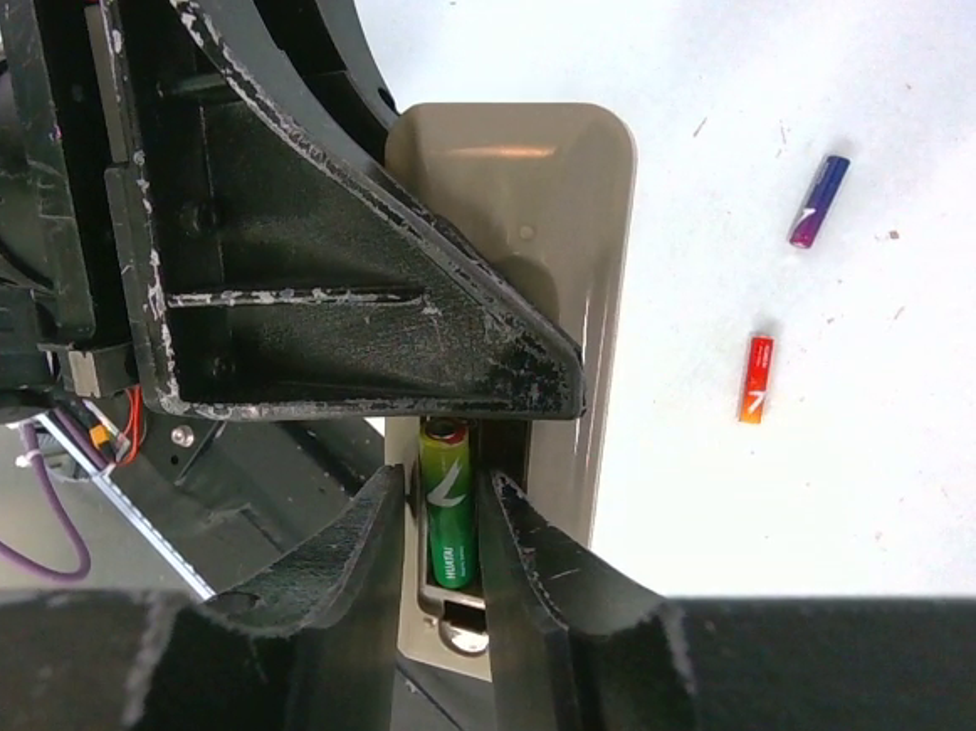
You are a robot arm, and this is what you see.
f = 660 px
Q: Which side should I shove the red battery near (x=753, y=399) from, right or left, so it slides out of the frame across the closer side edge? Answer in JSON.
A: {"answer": "left"}
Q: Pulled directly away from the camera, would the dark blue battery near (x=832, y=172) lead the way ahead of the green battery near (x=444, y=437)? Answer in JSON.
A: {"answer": "yes"}
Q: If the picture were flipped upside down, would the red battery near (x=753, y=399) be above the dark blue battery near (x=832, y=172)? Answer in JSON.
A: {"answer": "yes"}
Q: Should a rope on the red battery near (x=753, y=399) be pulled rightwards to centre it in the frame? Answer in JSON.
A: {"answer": "no"}
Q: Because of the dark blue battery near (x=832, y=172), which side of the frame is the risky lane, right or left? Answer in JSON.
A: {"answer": "right"}
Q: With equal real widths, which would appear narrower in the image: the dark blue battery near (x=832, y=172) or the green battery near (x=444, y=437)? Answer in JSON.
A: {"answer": "the dark blue battery"}
